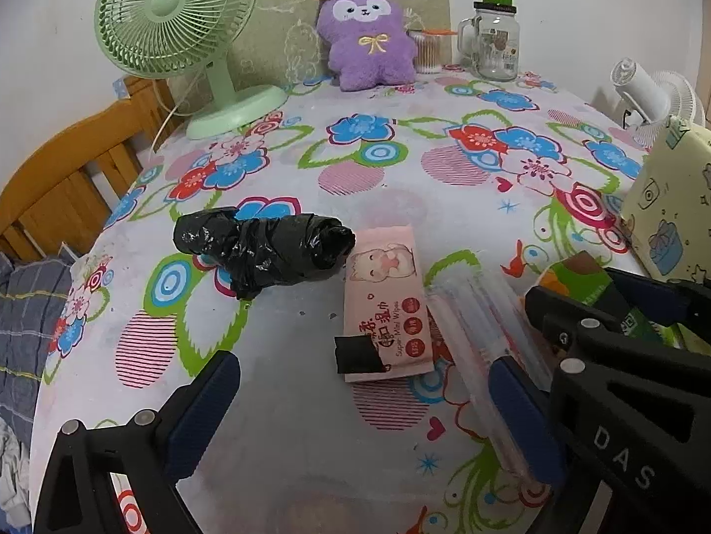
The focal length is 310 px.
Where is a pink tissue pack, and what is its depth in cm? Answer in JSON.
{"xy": [385, 295], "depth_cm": 14.9}
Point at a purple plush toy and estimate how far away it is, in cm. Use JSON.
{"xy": [374, 50], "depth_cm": 36.1}
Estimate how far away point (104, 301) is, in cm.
18.5
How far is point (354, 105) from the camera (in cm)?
35.6
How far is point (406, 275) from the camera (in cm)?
15.5
